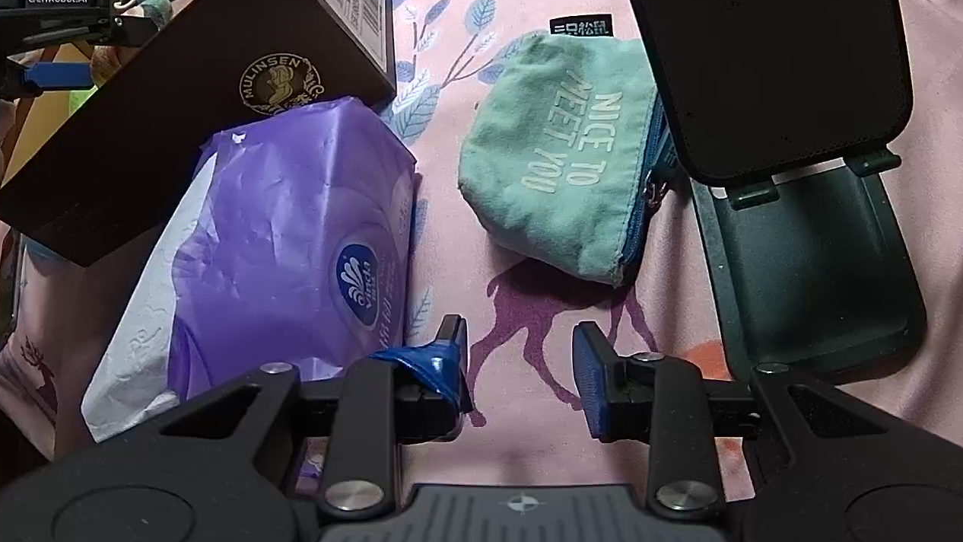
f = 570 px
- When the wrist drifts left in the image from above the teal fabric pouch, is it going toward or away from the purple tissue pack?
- toward
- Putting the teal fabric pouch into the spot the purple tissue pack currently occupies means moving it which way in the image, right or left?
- left
